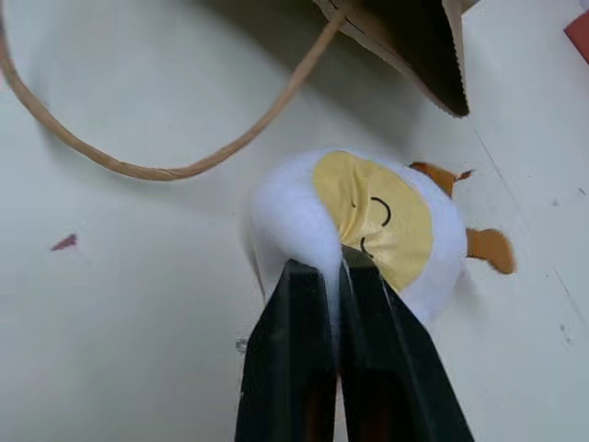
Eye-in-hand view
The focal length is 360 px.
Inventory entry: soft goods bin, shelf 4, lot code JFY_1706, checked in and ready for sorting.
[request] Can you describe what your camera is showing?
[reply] Your dark gripper is pinching a white and yellow plush toy with a smiling face on a scuffed white surface, near a brown bag with a cord handle.
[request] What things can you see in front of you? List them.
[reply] A plush toy, a paper bag, a twisted cord handle, your gripper
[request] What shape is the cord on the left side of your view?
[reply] A curved loop
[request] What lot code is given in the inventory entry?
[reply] The lot code is JFY_1706.
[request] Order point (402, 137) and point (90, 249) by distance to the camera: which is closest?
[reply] Pretty sure it's point (90, 249).
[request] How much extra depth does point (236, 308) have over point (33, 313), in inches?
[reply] 0.9 inches, approximately.
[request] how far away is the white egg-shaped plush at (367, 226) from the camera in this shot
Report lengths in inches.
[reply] 4.1 inches, roughly.
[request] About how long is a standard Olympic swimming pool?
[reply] 50 metres
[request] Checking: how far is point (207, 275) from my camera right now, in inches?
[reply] Maybe 4.7 inches.
